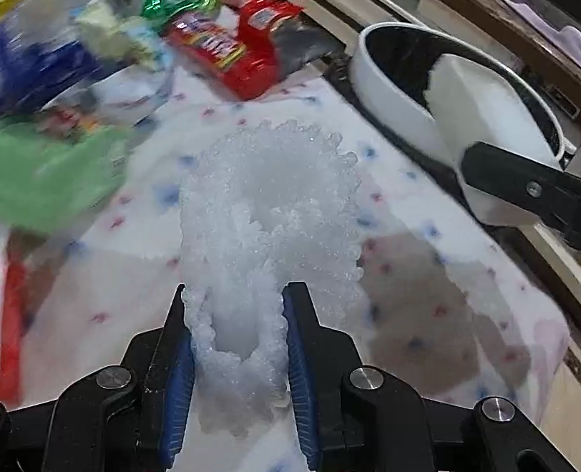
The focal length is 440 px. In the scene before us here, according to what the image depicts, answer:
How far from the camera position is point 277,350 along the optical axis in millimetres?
111

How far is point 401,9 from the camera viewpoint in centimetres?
100.7

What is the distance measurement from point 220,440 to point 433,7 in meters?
1.106

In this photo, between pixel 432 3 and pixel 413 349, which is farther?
pixel 432 3

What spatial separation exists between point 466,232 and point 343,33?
3.564 ft

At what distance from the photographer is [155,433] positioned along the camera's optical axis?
0.068 m

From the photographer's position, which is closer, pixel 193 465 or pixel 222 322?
pixel 222 322

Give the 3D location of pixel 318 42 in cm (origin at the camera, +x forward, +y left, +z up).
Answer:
(29.9, -2.3, 14.0)

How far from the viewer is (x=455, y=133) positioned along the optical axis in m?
0.176

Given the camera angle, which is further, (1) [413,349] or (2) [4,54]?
(1) [413,349]

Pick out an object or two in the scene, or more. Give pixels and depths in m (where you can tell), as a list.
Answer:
- foam block [480, 115]: 0.165 m
- white foam net sleeve [269, 215]

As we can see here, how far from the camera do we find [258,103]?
0.286 meters

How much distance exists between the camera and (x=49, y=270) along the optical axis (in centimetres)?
17.3

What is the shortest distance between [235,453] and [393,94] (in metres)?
0.237

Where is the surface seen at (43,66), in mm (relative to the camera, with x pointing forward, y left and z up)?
(148, 100, 67)

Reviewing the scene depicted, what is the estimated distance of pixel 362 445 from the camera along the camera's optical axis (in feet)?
0.231

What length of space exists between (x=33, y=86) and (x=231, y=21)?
0.251 m

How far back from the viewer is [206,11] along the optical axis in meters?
0.317
